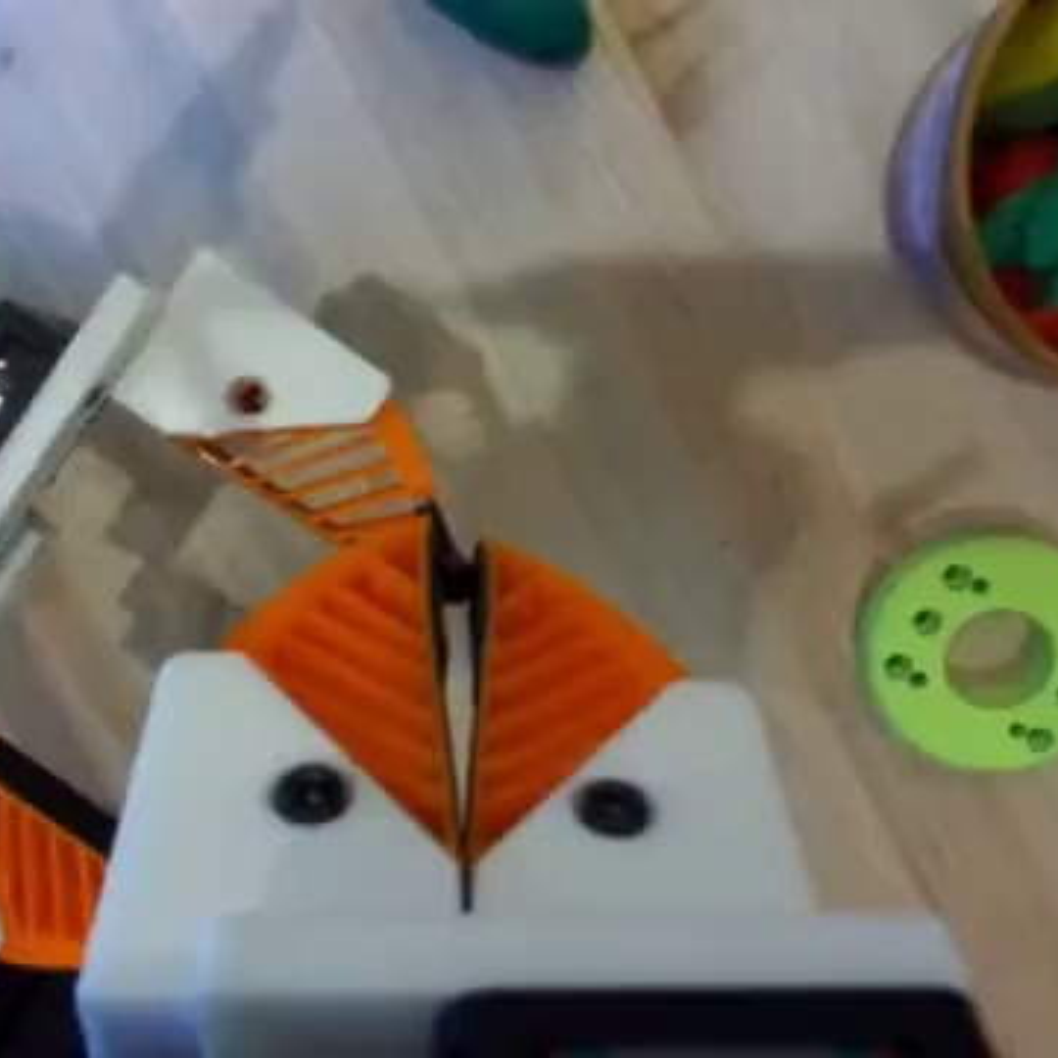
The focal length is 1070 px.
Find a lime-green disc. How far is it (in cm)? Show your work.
Pixel: (997, 721)
Edges: (994, 536), (994, 768)
Span in the image = 768 - 536 = 232 px
True span ~ 8.7 cm
Distance = focal length * true span / span in the image = 1070 * 8.7 / 232 = 40.1 cm
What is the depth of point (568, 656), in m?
0.17
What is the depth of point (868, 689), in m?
0.40
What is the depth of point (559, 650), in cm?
16.7
